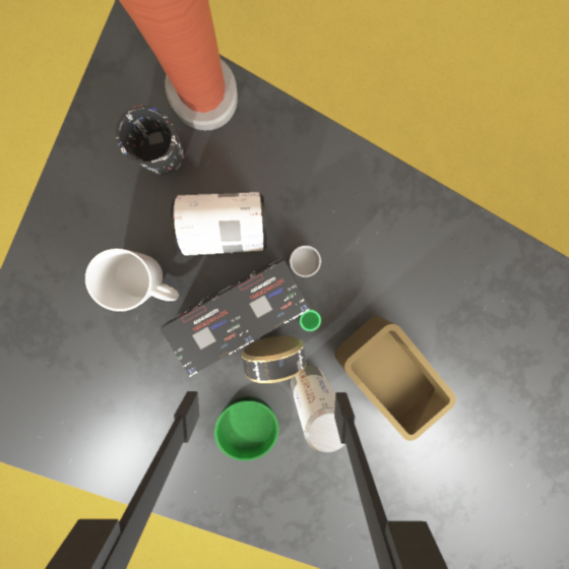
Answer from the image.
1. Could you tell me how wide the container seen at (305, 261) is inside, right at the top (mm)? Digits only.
40
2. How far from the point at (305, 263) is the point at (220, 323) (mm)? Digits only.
153
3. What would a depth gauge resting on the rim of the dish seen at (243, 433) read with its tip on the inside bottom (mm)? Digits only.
19
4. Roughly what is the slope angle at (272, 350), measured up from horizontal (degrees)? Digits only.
90
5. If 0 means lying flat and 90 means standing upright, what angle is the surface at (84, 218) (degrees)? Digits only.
0
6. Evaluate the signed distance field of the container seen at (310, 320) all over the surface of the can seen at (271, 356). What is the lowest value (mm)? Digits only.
16
